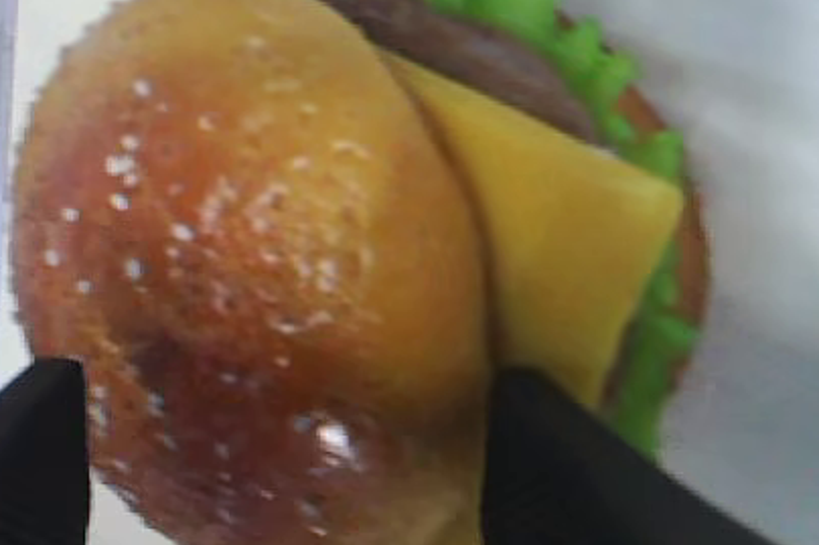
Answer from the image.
Operator: Down or up in the picture: which way must the dark patty go to end up at the cheese slice?
Robot: down
Operator: For the cheese slice to end up horizontally centred in the image, which way sideways does it need to move?
Robot: left
Operator: Is the dark patty left of the robot's gripper in this frame? (yes/no)
Robot: no
